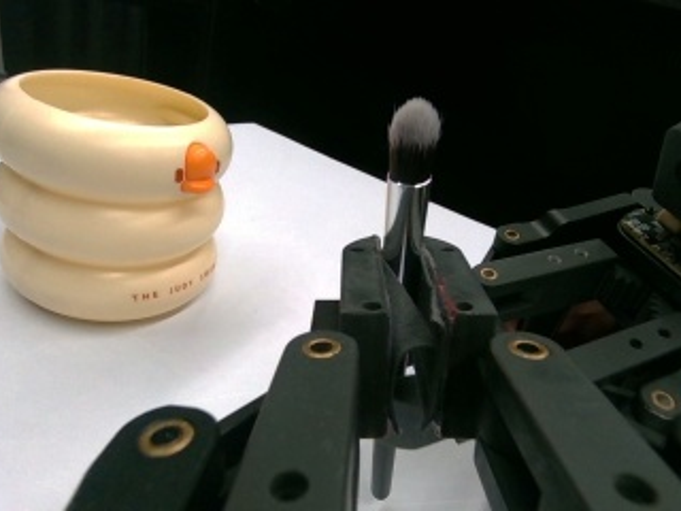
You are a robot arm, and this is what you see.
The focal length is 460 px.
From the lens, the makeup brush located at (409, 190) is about 95 millimeters away.
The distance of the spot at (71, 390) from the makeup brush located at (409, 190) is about 171 millimeters.
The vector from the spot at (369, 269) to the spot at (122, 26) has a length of 1779 millimeters.
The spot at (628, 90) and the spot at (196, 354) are 732 millimeters apart.
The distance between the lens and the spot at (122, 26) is 1530 millimeters.
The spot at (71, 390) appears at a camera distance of 190 millimeters.
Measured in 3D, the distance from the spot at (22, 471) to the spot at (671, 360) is 202 millimeters.
